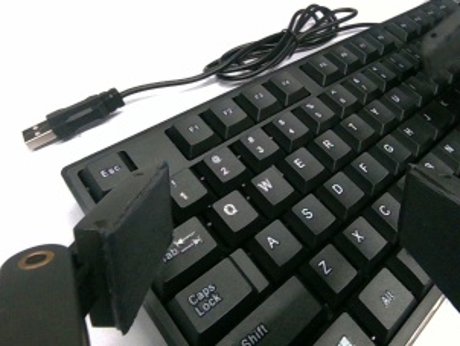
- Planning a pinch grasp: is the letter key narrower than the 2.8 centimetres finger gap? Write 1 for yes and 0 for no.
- 1
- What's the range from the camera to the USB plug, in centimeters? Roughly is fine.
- About 15 centimetres
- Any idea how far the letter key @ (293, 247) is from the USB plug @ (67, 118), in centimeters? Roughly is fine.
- About 12 centimetres
